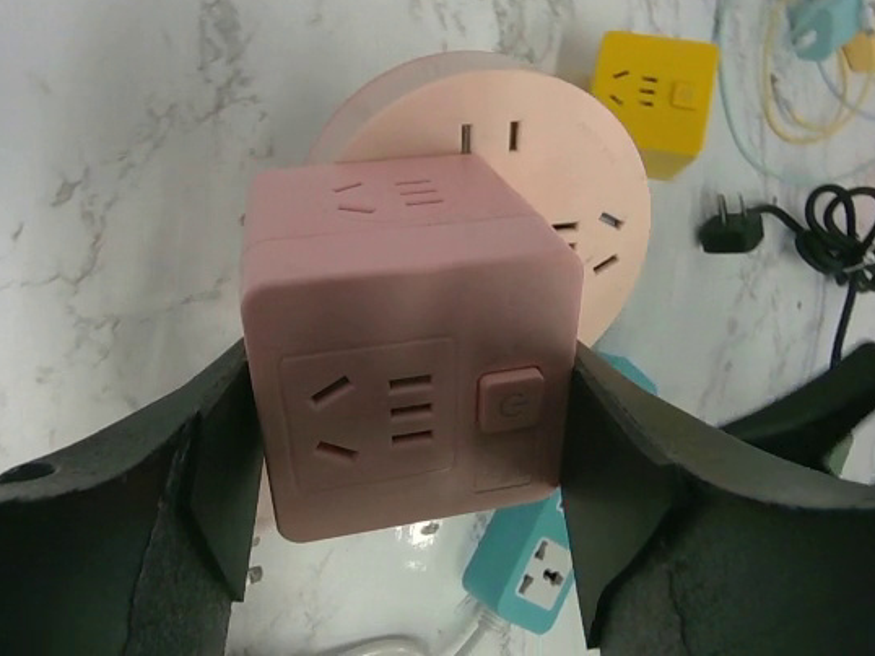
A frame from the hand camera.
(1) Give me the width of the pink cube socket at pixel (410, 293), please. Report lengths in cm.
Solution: Roughly 5.7 centimeters.
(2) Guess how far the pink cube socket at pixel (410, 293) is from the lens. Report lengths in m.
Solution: It's roughly 0.105 meters from the lens.
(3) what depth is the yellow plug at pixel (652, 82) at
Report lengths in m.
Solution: Approximately 0.321 meters.
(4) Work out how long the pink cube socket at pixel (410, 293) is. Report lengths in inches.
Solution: around 3.1 inches
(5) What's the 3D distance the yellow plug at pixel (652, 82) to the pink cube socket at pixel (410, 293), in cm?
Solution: Straight line: 26.5 centimeters.
